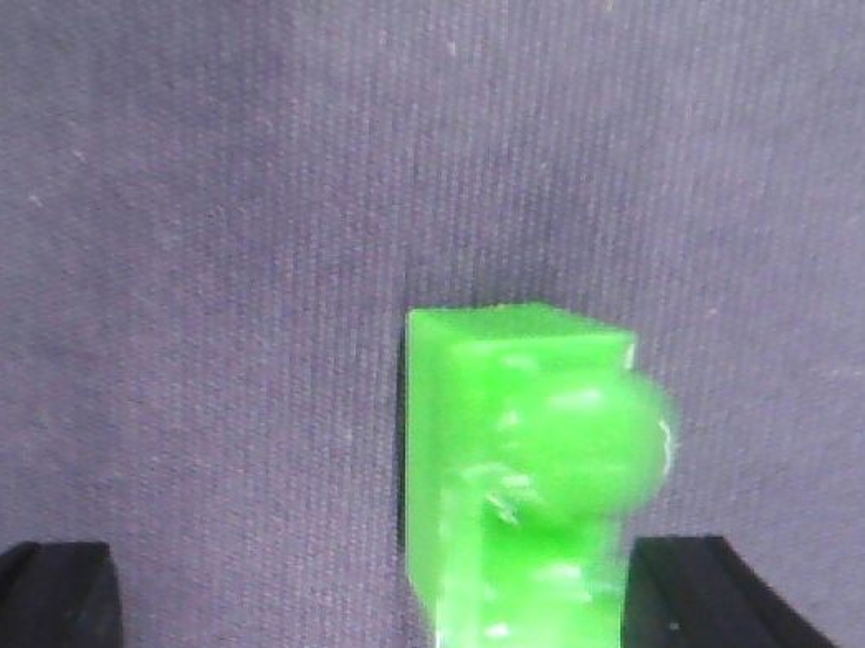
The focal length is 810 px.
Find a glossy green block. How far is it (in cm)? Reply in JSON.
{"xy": [538, 438], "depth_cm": 13.7}
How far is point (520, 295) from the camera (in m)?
0.184
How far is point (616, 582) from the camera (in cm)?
14.0
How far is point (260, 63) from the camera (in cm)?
17.7
